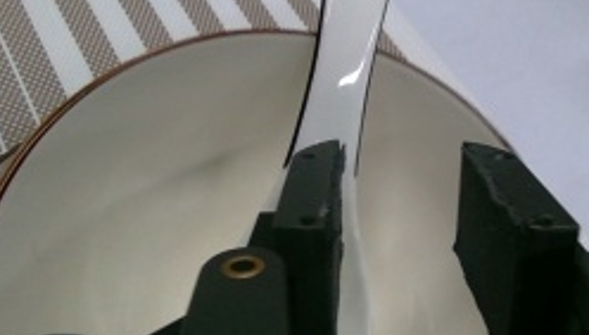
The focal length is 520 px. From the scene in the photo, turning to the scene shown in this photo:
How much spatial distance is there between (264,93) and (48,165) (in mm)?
55

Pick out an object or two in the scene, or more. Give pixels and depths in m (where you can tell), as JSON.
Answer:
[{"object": "bowl", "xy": [127, 181], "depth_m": 0.133}, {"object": "spoon", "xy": [347, 39]}]

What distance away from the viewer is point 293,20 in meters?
0.232

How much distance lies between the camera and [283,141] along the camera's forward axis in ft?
0.487

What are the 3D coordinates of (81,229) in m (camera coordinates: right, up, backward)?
(-0.048, -0.014, -0.125)

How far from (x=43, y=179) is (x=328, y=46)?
6.5 centimetres

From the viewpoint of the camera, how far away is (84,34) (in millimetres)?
213

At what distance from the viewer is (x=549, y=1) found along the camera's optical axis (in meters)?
0.268

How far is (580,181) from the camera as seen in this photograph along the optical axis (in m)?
0.210

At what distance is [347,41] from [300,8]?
13.2cm

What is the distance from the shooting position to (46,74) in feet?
0.660

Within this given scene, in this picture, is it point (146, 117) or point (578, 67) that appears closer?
point (146, 117)

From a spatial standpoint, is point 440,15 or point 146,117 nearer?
point 146,117

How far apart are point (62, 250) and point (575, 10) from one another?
0.902 feet

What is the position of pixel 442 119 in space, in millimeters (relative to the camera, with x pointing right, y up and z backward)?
(38, 12, -129)

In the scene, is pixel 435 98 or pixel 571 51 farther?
pixel 571 51

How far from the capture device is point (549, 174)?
0.687 feet

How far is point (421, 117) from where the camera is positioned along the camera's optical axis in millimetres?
133
